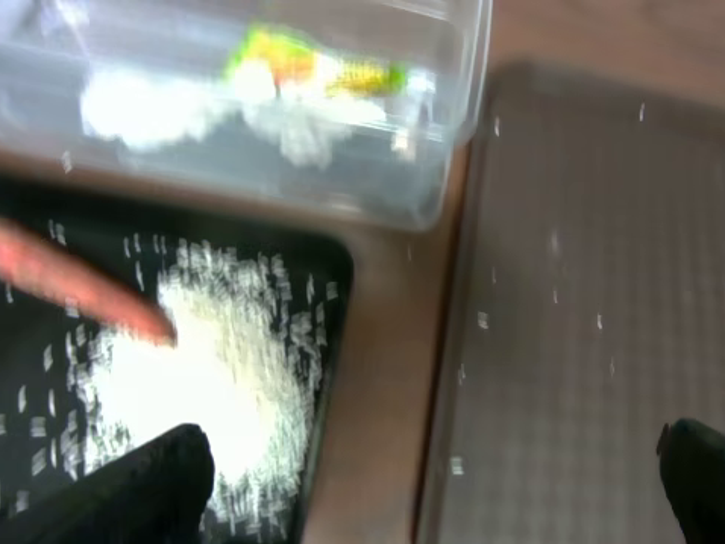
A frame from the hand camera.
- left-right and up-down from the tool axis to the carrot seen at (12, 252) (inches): 9.1 left and 1.4 down
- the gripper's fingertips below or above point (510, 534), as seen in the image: above
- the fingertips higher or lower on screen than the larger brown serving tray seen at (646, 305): lower
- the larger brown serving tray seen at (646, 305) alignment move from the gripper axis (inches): 6.1 right and 4.1 down
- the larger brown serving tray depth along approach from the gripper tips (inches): 9.4
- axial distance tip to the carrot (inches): 6.9
